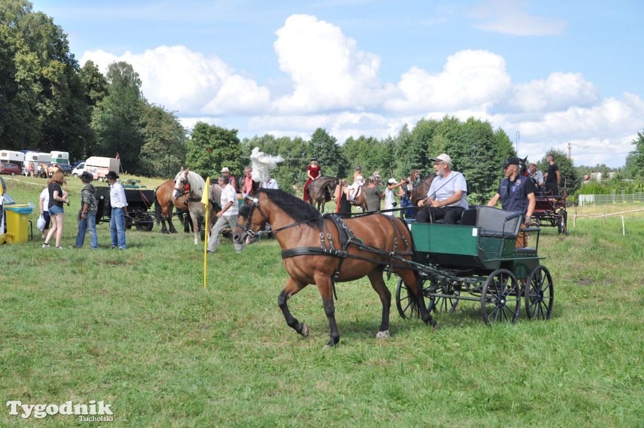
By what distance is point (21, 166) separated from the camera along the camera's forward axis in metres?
52.9

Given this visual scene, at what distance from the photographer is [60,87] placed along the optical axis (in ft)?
195

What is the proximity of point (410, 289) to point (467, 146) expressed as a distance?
6961cm

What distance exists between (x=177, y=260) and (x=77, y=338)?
656 cm

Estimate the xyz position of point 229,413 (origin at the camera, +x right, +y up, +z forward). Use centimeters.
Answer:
(-80, -173, 541)

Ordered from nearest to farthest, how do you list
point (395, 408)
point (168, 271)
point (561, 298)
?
point (395, 408)
point (561, 298)
point (168, 271)

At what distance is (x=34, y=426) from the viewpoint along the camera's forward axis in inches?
199

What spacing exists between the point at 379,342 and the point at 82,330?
3.89 meters

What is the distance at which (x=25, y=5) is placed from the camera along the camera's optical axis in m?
61.7

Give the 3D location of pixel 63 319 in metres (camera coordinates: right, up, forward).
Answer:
(-3.61, -1.47, 8.73)

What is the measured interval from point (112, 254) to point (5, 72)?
1695 inches

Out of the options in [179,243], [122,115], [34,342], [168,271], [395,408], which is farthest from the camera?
[122,115]

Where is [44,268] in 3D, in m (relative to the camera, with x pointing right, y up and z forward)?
(-5.63, -1.10, 12.65)

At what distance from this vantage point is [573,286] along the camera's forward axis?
1181cm

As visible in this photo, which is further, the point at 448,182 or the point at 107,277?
the point at 107,277

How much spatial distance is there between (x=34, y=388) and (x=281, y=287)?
613 cm

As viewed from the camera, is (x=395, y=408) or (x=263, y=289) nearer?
(x=395, y=408)

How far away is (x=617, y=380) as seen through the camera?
229 inches

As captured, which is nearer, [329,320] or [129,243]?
[329,320]

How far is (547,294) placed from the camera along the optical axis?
1145 centimetres

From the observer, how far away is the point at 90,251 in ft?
48.9

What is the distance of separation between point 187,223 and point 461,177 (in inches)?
542

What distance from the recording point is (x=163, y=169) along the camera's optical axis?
254 feet
